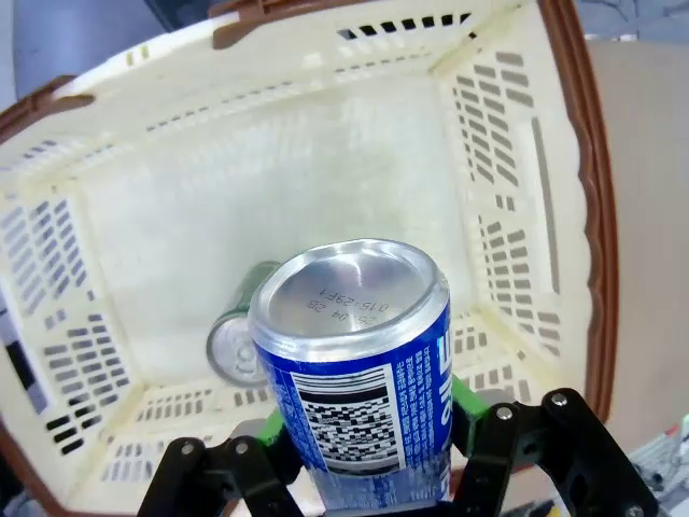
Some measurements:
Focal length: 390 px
Next: point <416, 277> or point <608, 25>, which is closer to the camera? -> Point <416, 277>
Determine whether point <607, 73> is positioned farther from the camera than point <618, 292>. -> Yes
Less than 40 millimeters between the lens and point <327, 313>? -> No
